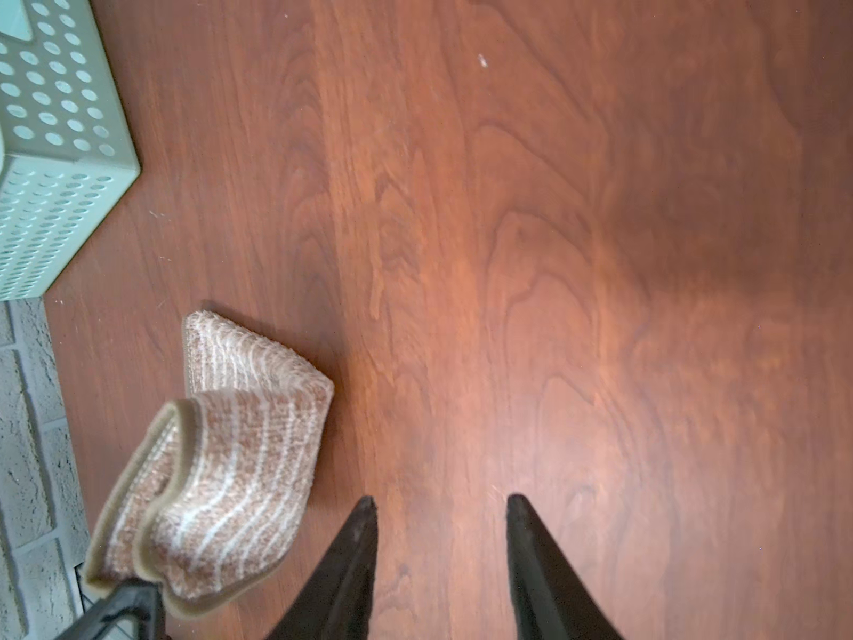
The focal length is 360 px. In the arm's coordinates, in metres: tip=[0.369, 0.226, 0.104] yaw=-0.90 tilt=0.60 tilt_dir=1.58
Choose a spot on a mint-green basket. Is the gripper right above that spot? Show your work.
Mint-green basket: at (45, 165)
Where the gripper would land: (538, 409)
Error right in the picture ≈ -0.345 m
Error up in the picture ≈ 0.130 m
Picture right, in the arm's axes = (cos(yaw), sin(yaw)) = (cos(-0.90), sin(-0.90)) = (0.622, -0.783)
Picture up, in the arm's axes = (-sin(yaw), cos(yaw)) = (0.783, 0.622)
Move = error right · picture right + error up · picture up = -0.345 · (0.622, -0.783) + 0.130 · (0.783, 0.622) = (-0.113, 0.351) m
New position = tip + move = (0.369, 0.226) + (-0.113, 0.351) = (0.256, 0.577) m
Length of the move = √((-0.113)² + 0.351²) = 0.369 m
Lined up (within 0.02 m)? 0.369 ≥ 0.02, so no
